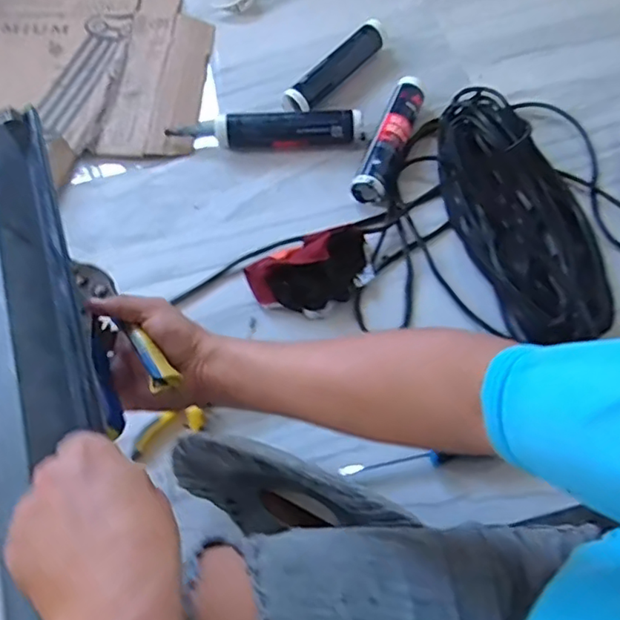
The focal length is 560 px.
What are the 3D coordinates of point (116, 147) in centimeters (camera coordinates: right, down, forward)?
(-28.4, -24.0, 81.7)

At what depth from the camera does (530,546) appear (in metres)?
0.462

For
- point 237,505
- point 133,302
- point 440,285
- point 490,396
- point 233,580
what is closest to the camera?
point 490,396

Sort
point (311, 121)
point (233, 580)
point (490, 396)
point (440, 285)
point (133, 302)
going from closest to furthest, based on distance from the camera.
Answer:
point (490, 396) → point (233, 580) → point (133, 302) → point (440, 285) → point (311, 121)

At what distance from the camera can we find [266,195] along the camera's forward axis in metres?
0.788

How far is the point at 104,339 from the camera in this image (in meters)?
0.521

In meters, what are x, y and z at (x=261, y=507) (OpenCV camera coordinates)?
(-0.045, 0.181, 0.535)

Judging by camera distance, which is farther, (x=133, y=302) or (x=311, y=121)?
(x=311, y=121)

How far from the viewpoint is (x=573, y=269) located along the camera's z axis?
2.322 feet

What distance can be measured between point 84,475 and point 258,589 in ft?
0.493

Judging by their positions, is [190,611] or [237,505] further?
[237,505]

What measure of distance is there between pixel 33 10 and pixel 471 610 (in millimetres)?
1088

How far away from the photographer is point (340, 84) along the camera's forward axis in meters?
0.866

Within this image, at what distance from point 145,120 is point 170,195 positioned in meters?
0.138

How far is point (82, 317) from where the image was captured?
0.498 m

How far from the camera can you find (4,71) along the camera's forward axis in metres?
0.880

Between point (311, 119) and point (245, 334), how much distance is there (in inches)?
13.10

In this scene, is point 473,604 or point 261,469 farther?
point 261,469

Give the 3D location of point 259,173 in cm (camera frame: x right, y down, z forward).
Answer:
(-7.3, -19.6, 79.9)

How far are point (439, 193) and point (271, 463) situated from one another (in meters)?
0.455

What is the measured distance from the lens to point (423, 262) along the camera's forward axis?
2.454ft

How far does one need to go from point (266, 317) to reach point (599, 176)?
1.703 feet

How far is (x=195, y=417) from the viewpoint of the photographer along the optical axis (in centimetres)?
65.9
